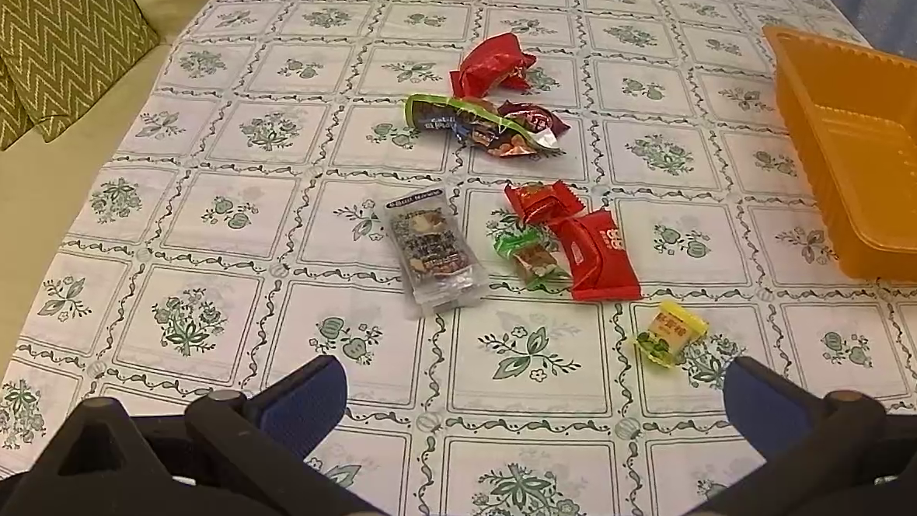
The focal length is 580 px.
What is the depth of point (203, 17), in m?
0.522
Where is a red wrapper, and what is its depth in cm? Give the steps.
Location: (491, 65)
Edge pixels: (487, 38), (496, 88)
Span in the image = √((496 − 487)² + (88 − 38)²) = 51 px
Actual span ≈ 4.1 cm
Distance from the camera = focal length × actual span / span in the image = 580 × 4.1 / 51 = 46.6 cm
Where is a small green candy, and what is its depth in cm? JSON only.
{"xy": [530, 256], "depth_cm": 33.9}
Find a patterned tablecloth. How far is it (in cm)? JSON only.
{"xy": [256, 210], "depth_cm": 35.8}
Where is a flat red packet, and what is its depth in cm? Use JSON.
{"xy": [601, 256], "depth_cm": 33.3}
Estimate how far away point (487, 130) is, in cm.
40.0
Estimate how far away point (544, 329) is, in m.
0.322
